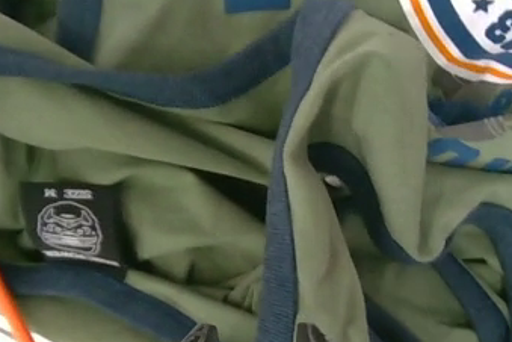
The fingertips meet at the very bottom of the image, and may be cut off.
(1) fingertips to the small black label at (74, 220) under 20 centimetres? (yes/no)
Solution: yes
